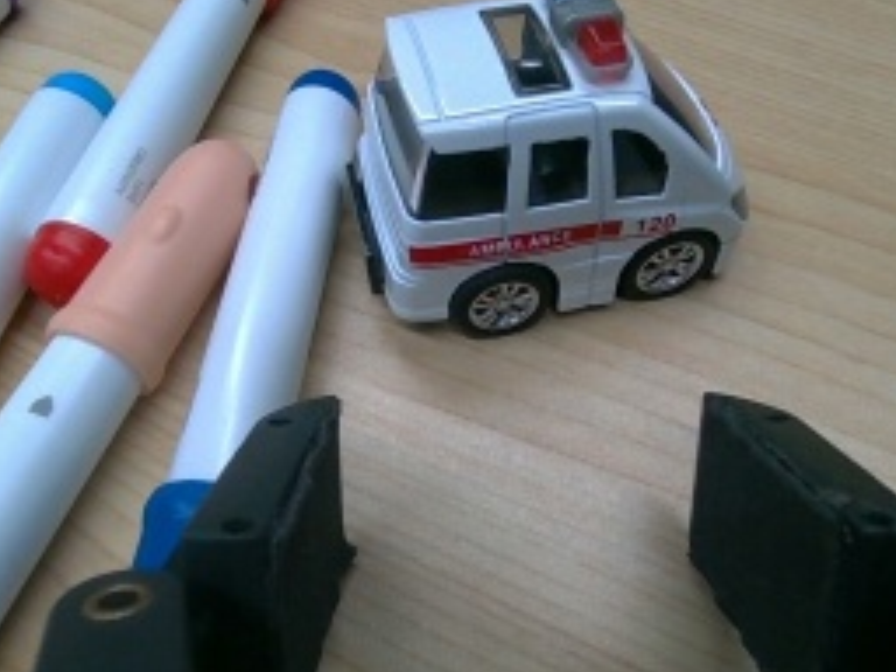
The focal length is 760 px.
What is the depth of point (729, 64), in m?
0.166
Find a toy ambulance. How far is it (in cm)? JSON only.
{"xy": [551, 197], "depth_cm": 11.0}
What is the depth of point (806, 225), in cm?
14.1
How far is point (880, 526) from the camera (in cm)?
6.3
